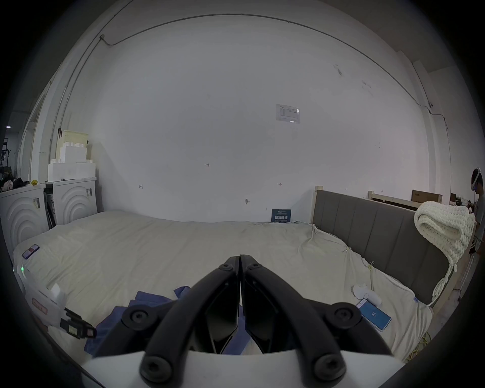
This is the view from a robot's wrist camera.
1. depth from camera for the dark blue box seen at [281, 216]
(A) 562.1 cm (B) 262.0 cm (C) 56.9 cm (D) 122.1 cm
D
